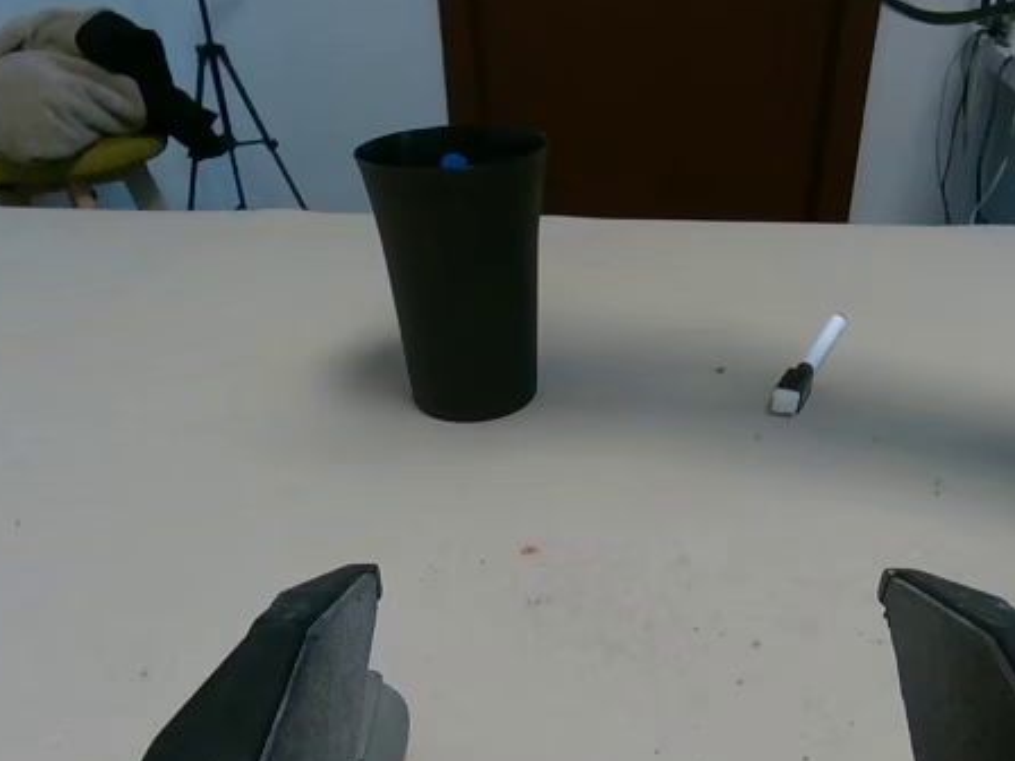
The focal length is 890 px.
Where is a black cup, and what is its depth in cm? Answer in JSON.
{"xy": [454, 275], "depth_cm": 35.3}
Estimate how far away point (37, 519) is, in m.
0.350
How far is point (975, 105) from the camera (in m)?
1.727
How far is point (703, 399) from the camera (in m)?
0.404
